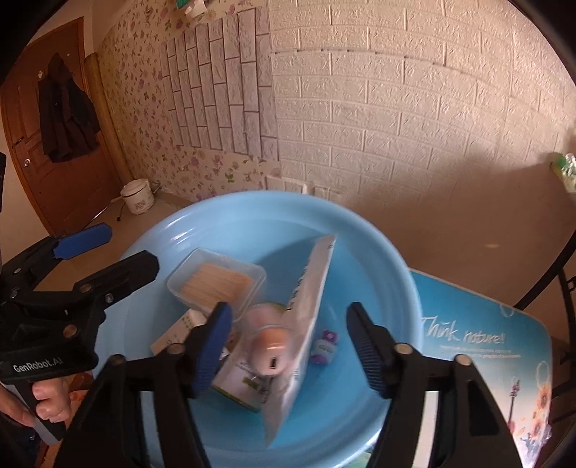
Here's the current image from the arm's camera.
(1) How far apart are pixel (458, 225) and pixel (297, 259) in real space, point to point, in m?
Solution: around 0.615 metres
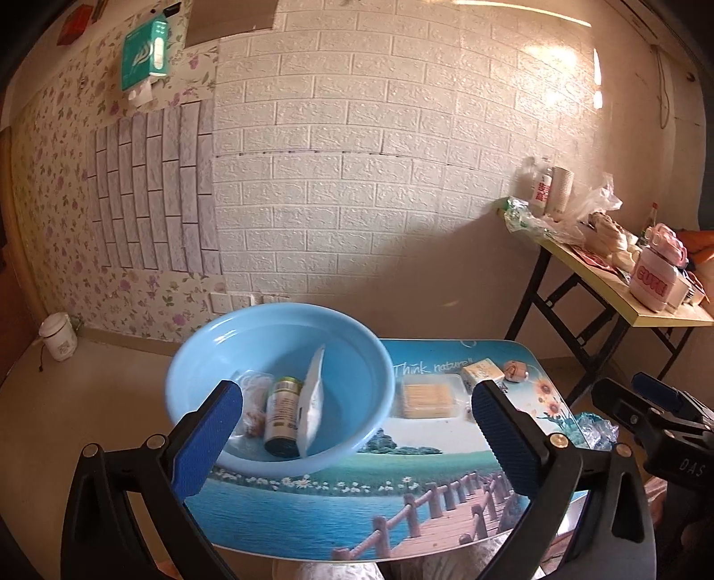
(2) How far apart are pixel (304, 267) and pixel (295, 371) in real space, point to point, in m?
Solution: around 0.521 metres
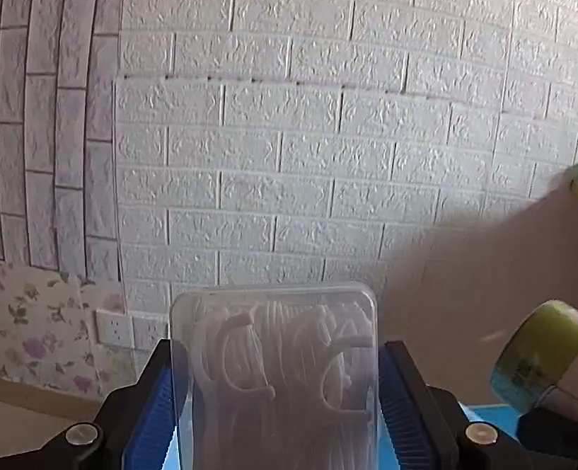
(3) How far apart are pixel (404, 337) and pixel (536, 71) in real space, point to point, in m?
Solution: around 0.599 metres
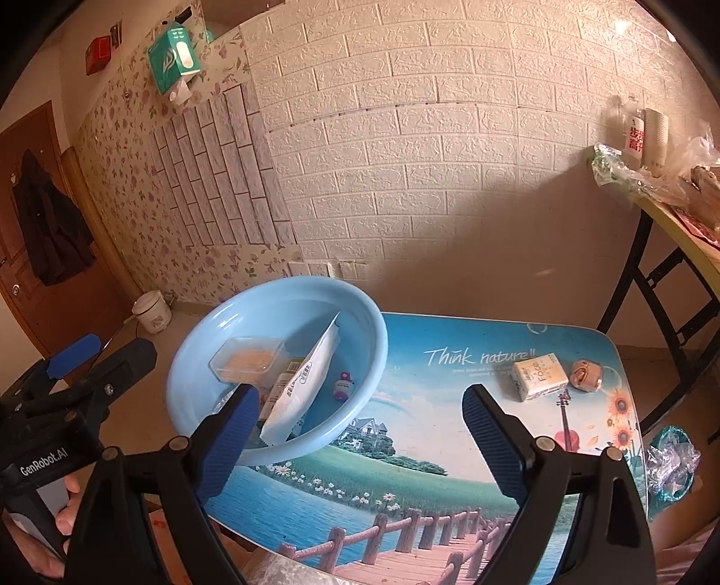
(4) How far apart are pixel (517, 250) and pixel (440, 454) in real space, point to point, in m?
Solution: around 0.658 metres
